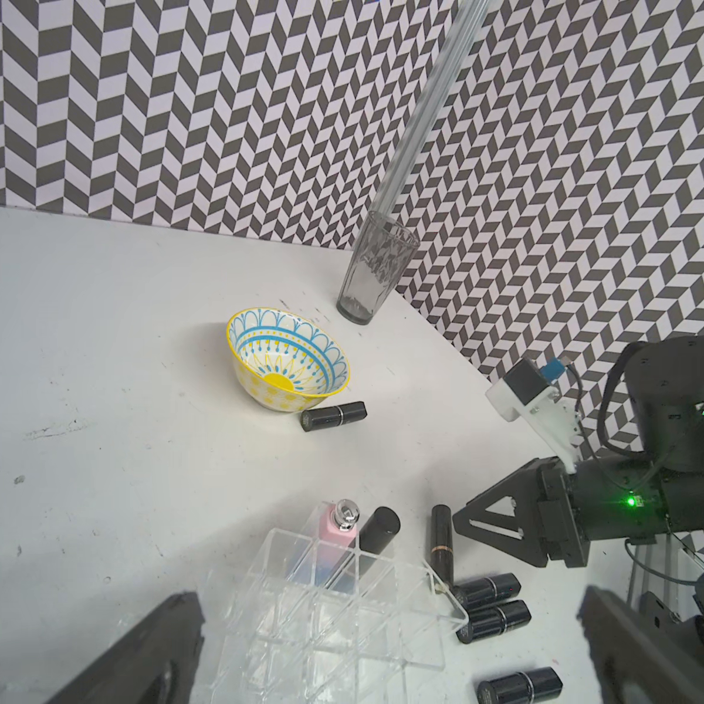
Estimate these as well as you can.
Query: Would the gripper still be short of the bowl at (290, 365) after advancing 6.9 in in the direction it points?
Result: yep
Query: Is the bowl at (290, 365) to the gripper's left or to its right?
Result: left
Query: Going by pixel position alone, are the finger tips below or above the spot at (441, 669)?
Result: above
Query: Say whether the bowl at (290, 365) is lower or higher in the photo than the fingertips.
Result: higher
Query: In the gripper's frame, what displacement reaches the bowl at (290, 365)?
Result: 3.5 in to the left, then 3.6 in down, then 12.7 in forward
